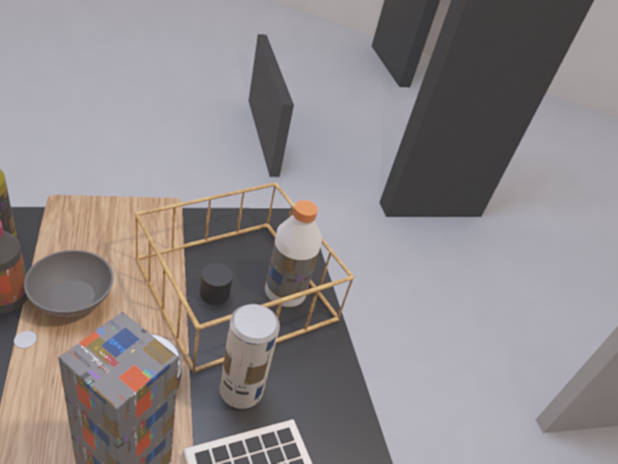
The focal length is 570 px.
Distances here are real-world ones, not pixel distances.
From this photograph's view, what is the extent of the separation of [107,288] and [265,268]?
23.3 cm

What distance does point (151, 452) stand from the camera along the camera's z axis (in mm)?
538

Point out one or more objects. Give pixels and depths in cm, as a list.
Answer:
- can [248,355]: 59.4 cm
- coin [25,340]: 67.0 cm

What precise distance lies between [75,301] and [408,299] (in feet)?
4.184

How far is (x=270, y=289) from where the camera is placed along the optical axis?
792 mm

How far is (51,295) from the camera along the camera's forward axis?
725 millimetres

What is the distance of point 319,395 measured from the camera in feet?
2.306

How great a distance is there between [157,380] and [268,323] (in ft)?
0.520

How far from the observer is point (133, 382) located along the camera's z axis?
0.450 m

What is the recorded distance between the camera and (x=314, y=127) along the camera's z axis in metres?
2.519

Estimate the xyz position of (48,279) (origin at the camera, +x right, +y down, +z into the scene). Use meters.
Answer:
(-0.348, 0.063, 0.733)

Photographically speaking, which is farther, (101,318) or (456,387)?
(456,387)

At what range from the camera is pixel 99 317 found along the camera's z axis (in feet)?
2.361

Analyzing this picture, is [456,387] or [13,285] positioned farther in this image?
[456,387]

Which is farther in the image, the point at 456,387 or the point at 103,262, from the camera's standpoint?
the point at 456,387

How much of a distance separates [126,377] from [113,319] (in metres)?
0.061

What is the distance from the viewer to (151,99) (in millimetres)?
2436

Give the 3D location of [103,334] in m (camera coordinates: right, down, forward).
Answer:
(-0.177, 0.088, 0.477)
